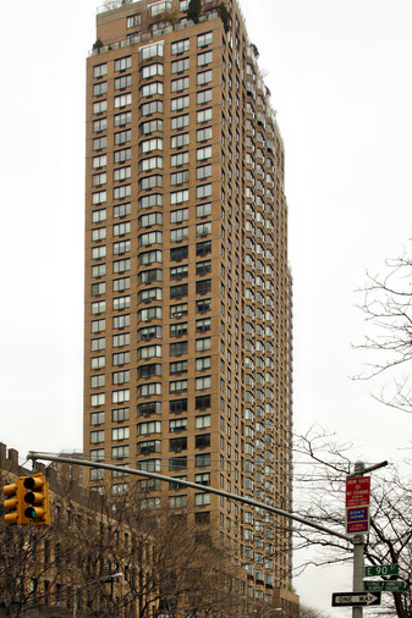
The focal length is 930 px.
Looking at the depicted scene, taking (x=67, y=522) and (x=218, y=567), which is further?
(x=218, y=567)

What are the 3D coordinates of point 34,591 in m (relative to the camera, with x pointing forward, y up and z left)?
(43.49, -13.27, 8.01)

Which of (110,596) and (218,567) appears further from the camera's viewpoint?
(218,567)

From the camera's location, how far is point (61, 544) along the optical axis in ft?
166

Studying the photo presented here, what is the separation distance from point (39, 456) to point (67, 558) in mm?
32678

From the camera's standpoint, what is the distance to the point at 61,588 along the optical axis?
5110cm

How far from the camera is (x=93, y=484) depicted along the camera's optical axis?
228 feet

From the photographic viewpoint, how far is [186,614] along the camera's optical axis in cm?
7331

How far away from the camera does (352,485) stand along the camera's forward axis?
1918 cm

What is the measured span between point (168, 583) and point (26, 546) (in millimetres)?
17665

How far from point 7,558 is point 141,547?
63.9ft

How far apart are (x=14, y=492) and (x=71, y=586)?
36.7 meters

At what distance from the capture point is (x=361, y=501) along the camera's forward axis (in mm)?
18969

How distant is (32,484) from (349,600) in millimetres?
6826

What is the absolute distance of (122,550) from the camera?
193ft

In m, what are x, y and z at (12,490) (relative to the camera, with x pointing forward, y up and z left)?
(17.41, -3.41, 3.62)

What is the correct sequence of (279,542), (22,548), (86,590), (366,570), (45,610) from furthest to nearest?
1. (45,610)
2. (86,590)
3. (22,548)
4. (279,542)
5. (366,570)

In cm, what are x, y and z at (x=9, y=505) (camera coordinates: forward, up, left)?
(1739, -368, 368)

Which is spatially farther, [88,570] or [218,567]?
[218,567]

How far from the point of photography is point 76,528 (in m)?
54.3

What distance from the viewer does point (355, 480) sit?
756 inches

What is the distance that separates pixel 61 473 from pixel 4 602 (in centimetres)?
2079

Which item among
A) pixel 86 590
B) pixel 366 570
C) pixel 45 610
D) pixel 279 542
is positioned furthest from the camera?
pixel 45 610
